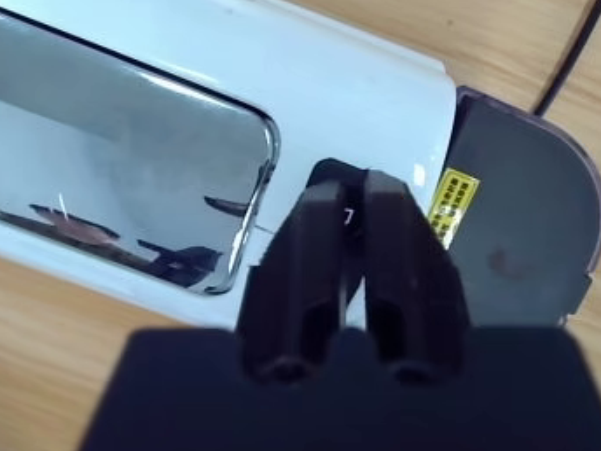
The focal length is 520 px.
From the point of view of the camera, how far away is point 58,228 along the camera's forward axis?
13.8 centimetres

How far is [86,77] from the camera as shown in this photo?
0.416 feet

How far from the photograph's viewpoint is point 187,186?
129mm

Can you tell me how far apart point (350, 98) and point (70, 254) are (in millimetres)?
82

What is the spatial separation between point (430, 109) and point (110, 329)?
0.330 meters

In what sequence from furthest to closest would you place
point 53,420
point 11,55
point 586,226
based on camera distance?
point 53,420 > point 586,226 > point 11,55

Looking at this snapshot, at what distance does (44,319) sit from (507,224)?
0.347 metres

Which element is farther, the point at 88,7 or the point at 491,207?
the point at 491,207

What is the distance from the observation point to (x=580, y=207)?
0.167m

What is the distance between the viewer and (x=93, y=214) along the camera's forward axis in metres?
0.135

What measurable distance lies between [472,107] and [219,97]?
84 millimetres

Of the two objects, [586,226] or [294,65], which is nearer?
[294,65]

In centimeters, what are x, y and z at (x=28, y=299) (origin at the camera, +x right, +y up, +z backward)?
(-19.3, -5.3, -39.6)

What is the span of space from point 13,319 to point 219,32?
0.349 meters

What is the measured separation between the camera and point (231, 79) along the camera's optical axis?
4.96 inches

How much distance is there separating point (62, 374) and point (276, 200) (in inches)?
13.84

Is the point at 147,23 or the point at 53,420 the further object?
the point at 53,420

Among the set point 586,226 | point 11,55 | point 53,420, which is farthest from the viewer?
point 53,420

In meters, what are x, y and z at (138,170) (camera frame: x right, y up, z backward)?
(-0.039, 0.013, -0.129)

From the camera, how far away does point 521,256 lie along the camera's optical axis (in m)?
0.174

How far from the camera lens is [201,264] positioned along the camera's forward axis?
0.135 metres

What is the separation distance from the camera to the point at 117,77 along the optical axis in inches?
4.97

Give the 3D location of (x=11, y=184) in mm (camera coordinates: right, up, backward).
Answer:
(-71, 10, -136)
